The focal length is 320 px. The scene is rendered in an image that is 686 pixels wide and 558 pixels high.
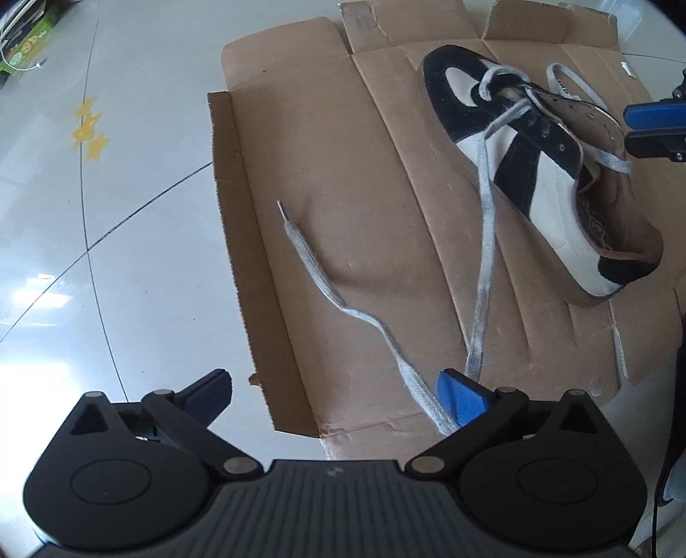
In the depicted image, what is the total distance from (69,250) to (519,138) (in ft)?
1.467

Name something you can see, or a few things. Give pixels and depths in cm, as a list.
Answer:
- shoe [553,172]: 14.6 cm

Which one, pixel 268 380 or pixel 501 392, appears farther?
pixel 268 380

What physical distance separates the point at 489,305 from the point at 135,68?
1.674 feet

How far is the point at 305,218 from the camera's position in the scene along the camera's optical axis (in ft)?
0.793

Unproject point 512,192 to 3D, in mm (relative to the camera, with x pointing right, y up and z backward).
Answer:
(121, 69, -183)

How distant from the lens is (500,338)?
21.9 centimetres

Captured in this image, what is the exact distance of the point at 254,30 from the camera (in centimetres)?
27.1

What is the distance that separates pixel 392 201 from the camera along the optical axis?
9.28 inches

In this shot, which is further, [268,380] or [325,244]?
[325,244]

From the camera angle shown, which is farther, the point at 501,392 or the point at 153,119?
the point at 153,119

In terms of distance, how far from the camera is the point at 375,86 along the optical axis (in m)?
0.244

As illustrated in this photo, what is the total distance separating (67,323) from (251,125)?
29.5 centimetres

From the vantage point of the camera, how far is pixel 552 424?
0.063 meters

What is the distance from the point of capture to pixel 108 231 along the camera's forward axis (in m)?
0.269

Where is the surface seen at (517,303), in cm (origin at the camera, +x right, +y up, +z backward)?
(14.3, -0.6, -21.9)

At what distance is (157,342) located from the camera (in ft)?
0.831

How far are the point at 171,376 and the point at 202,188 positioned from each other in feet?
0.557
